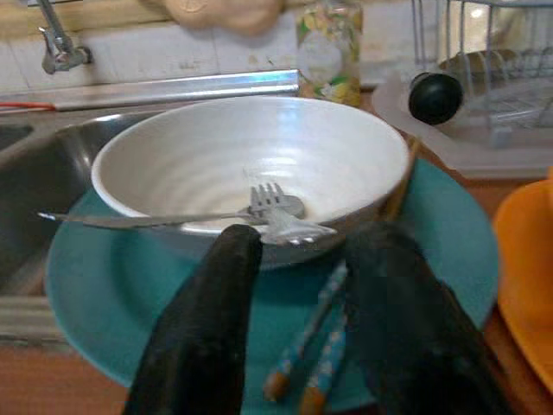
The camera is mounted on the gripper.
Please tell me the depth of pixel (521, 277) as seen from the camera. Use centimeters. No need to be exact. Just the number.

17

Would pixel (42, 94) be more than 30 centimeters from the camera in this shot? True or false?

true

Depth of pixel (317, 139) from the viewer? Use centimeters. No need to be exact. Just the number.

24

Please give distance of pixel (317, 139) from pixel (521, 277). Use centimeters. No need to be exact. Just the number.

14

